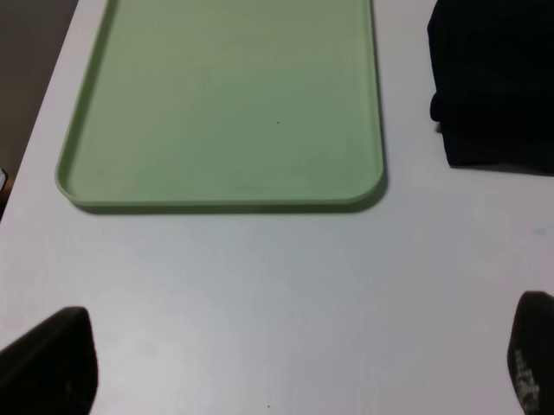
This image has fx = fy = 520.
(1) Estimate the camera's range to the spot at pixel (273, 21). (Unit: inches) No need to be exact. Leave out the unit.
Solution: 21
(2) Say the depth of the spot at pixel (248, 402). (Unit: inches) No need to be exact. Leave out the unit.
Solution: 13
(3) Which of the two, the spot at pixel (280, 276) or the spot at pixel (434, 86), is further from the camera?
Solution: spot at pixel (434, 86)
